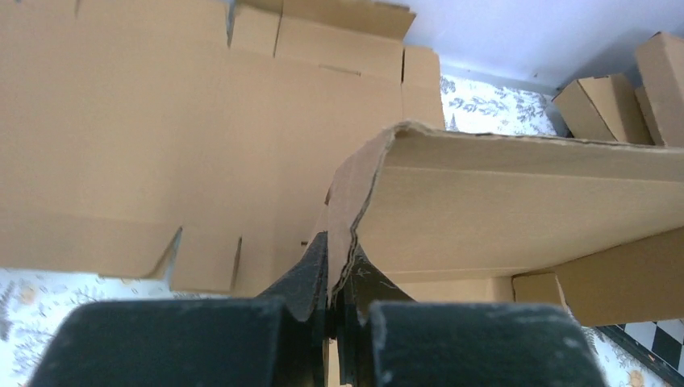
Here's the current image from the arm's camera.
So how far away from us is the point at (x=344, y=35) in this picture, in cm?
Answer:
48.6
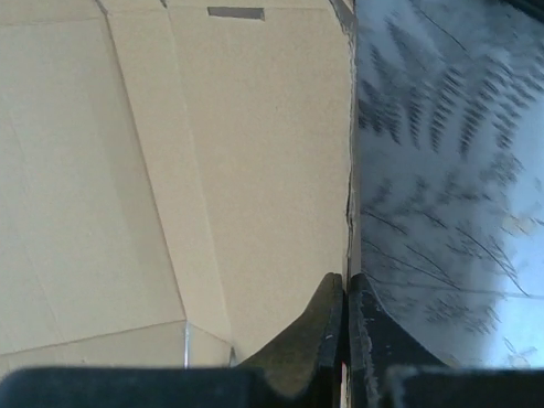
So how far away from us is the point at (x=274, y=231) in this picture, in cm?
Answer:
23.0
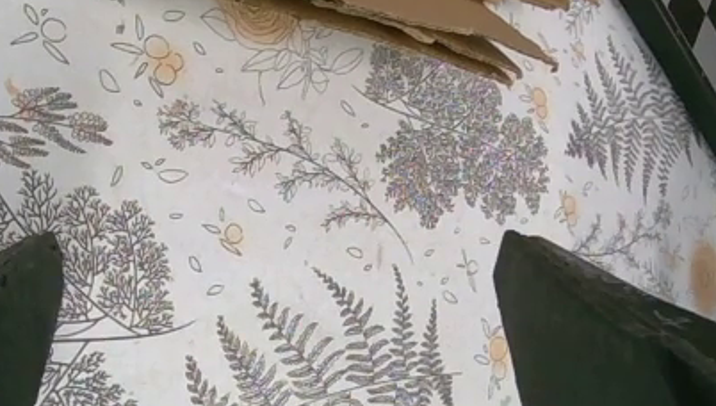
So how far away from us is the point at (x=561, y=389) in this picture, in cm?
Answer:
12.1
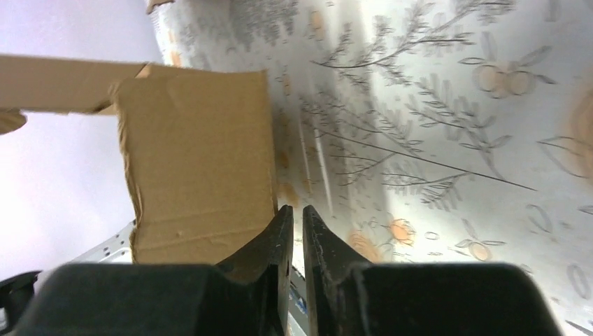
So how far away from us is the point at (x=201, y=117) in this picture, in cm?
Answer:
15.0
